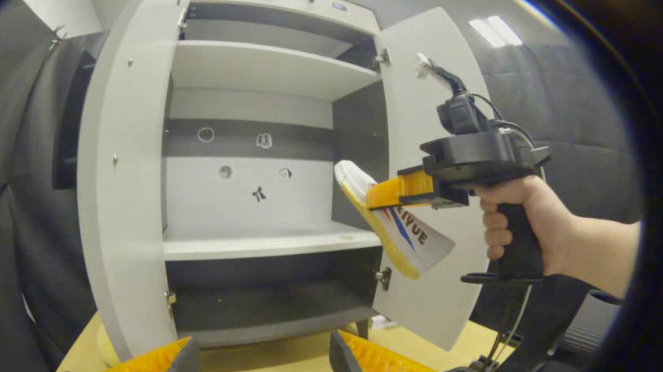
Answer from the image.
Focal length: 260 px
Report the point-to-point distance between pixel (161, 106) and pixel (86, 299).
Options: 73 cm | 125 cm | 43 cm | 212 cm
73 cm
Report the point-to-point distance between pixel (376, 155) and pixel (303, 38).
Options: 45 cm | 75 cm | 27 cm | 16 cm
45 cm
Report the point-to-point distance between pixel (379, 108) and pixel (311, 87).
Options: 66 cm | 36 cm | 121 cm | 20 cm
20 cm
quick q: pixel (86, 299) under 96 cm from the cam?
Options: No | Yes
Yes
Tell me how far into the scene pixel (303, 38) sits, measured from the camera.
Options: 38 cm | 23 cm | 14 cm | 63 cm
63 cm
